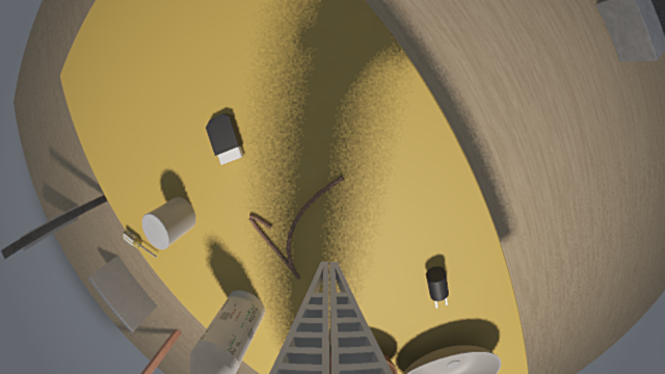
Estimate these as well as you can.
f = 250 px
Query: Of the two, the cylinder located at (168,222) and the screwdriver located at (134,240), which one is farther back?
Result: screwdriver
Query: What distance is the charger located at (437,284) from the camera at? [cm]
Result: 24.3
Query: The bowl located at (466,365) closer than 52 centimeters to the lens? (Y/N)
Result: Y.
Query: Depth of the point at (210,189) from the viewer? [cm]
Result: 27.9
